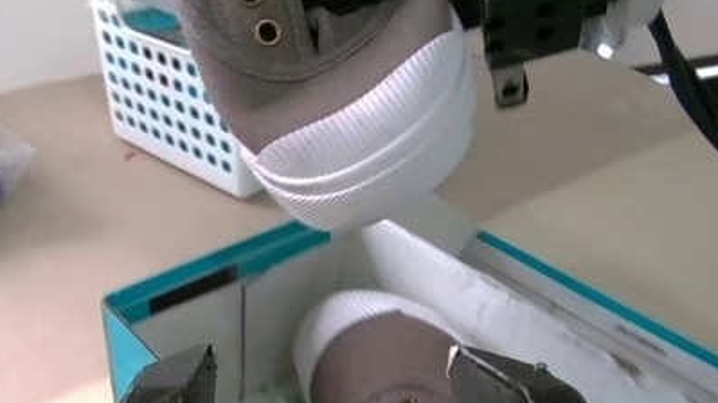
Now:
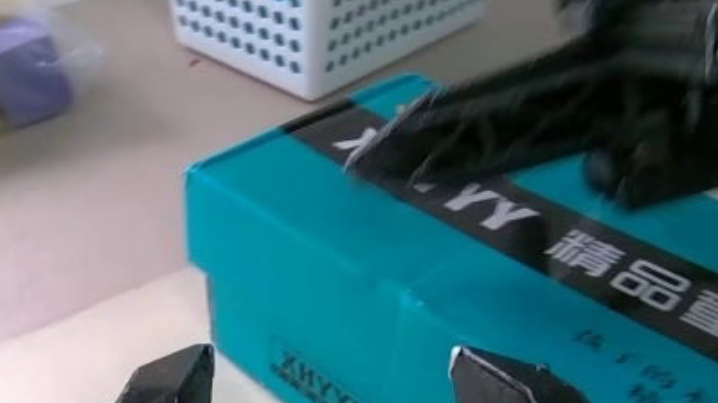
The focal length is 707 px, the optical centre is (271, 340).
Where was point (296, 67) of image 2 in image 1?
[227, 166]
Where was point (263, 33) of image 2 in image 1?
[195, 132]
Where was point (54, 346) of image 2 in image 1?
out of view
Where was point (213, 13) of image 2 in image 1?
[147, 111]
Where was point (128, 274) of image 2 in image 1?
[47, 382]
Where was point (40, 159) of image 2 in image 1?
out of view
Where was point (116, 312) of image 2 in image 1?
out of view
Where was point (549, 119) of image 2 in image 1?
moved
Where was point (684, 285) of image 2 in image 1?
out of view
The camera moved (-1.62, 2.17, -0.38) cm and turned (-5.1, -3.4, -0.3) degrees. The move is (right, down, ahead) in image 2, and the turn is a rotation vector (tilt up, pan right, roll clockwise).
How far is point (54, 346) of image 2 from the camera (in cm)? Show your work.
Match in image 1: out of view, so can't triangulate
Estimated depth ≈ 30.9 cm
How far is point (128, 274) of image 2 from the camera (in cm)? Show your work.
Match in image 1: (47, 382)
Lens distortion: small
Without the rotation = (47, 382) rotated by (5.1, 3.4, 0.3) degrees = (93, 318)
Disparity in y = 318 − 274 = 44 px
Pixels from centre = 318 − 340 = -22 px
Depth = (focal length × move down − pixels from centre × move ahead) / disparity = (707 × 2.17 − (-22) × (-0.38)) / 44 = (1534.19 − 8.36) / 44 = 1525.83 / 44 = 34.7 cm
